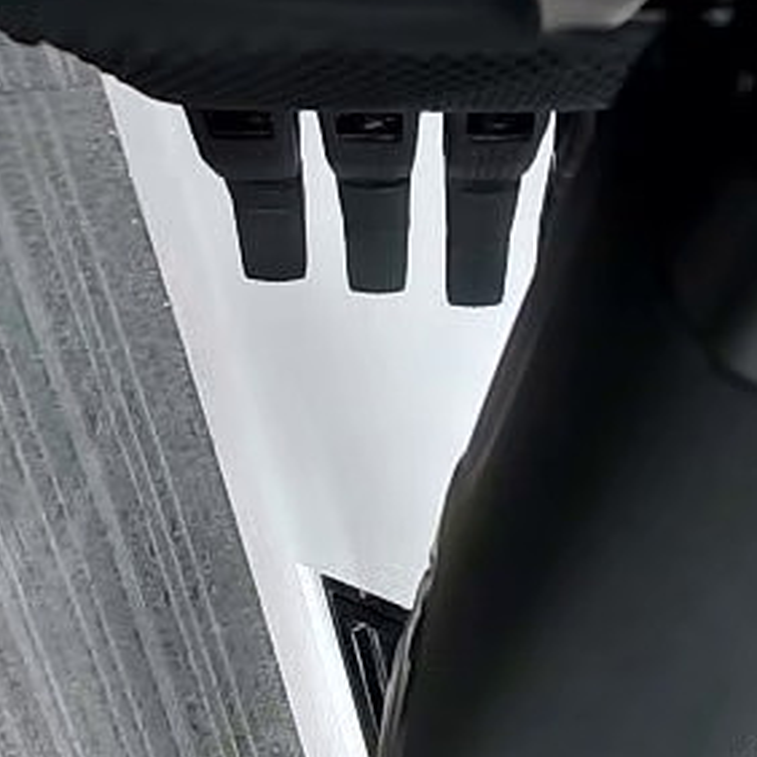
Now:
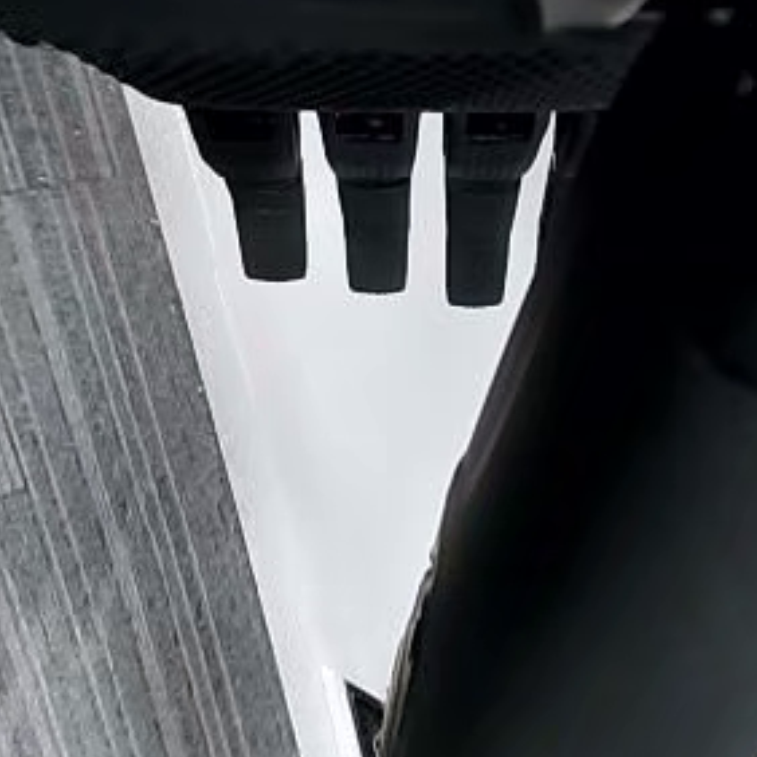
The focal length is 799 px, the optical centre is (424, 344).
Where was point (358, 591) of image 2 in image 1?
[335, 485]
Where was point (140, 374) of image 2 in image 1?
[105, 287]
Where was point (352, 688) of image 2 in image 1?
[330, 582]
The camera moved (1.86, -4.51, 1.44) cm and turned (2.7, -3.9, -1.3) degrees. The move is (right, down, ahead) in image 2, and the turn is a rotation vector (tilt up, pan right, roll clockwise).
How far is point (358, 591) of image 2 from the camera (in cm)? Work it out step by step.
Match in image 1: (335, 485)
Lens distortion: small
Without the rotation = (335, 485) rotated by (-2.7, 3.9, 1.3) degrees = (386, 522)
Disparity in y = 522 − 591 = -69 px
Pixels from centre = 522 − 344 = 178 px
Depth = (focal length × move down − pixels from centre × move ahead) / disparity = (799 × (-4.51) − 178 × 1.44) / (-69) = (-3603.49 − 256.32) / (-69) = -3859.81 / (-69) = 55.9 cm
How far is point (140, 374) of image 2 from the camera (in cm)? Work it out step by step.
Match in image 1: (105, 287)
Lens distortion: small
Without the rotation = (105, 287) rotated by (-2.7, 3.9, 1.3) degrees = (168, 319)
Disparity in y = 319 − 374 = -55 px
Pixels from centre = 319 − 344 = -25 px
Depth = (focal length × move down − pixels from centre × move ahead) / disparity = (799 × (-4.51) − (-25) × 1.44) / (-55) = (-3603.49 − (-36)) / (-55) = -3567.49 / (-55) = 64.9 cm
